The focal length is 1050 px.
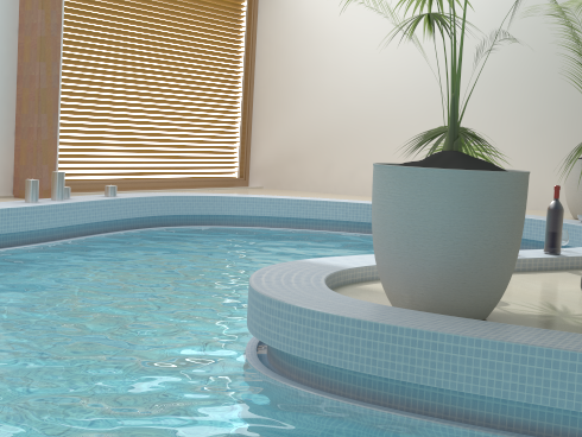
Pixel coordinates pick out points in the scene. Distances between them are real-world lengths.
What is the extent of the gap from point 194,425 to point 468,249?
1.42m

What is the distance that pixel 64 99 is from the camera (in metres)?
11.5

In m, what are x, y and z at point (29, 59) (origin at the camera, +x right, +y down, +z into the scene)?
(-2.55, -1.55, 10.09)

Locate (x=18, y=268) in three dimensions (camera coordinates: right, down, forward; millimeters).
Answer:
(-1875, 348, 7120)

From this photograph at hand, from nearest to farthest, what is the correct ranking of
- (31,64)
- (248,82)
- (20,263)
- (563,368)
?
(563,368) < (20,263) < (31,64) < (248,82)

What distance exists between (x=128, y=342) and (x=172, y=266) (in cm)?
284

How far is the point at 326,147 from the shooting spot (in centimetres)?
1415

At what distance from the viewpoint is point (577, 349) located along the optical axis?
3.63 m

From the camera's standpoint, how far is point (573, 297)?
216 inches

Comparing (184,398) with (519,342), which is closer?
(519,342)

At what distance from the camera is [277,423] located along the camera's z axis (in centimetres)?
370

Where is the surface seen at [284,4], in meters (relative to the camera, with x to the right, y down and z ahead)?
(-0.10, -2.91, 14.35)

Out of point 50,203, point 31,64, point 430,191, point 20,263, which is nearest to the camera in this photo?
point 430,191

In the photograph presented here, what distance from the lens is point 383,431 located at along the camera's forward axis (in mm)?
3690

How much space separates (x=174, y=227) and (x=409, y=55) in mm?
4408

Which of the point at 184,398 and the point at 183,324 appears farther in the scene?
the point at 183,324

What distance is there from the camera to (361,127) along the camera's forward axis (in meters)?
13.9

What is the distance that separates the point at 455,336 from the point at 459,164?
952 mm

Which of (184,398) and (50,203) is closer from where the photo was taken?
(184,398)

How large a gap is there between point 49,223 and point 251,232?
105 inches

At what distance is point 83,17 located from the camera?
11.7 m

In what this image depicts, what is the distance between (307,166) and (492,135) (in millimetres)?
2550

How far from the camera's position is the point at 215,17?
14.1m
